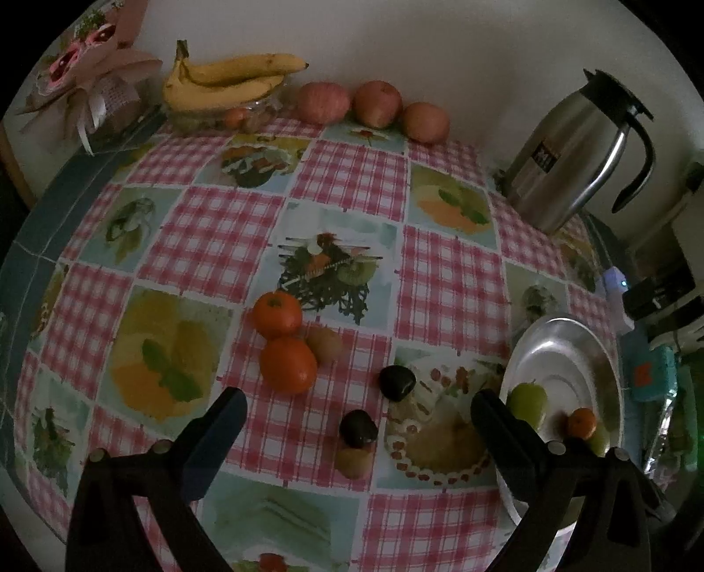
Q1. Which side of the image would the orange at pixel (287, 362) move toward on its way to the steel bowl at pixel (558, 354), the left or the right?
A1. right

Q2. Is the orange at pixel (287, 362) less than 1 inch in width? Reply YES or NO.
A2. NO

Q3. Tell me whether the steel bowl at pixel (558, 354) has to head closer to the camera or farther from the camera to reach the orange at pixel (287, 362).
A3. closer

